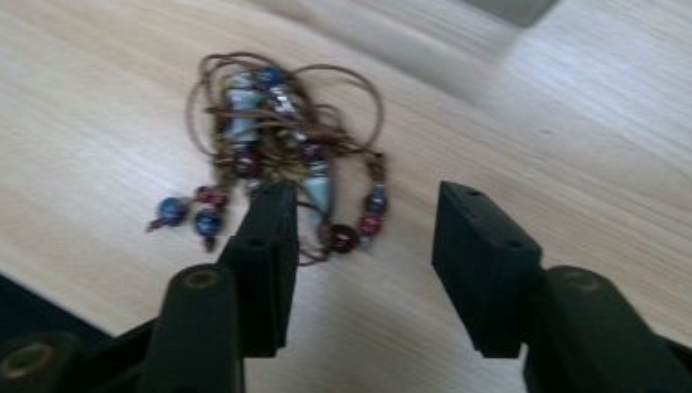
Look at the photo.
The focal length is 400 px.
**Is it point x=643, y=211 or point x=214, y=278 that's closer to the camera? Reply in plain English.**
Point x=214, y=278 is closer.

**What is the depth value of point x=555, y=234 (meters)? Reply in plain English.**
About 0.128 m.

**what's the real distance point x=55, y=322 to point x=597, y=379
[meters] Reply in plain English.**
It's about 0.175 m.

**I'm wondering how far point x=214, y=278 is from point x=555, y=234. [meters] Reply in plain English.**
Roughly 0.108 m.

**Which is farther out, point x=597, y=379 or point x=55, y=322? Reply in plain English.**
Probably point x=55, y=322.

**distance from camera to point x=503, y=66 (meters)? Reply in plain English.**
Around 0.127 m.

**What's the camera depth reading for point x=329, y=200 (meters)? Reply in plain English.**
That's 0.130 m.

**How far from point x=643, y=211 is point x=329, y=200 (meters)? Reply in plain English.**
Just about 0.098 m.

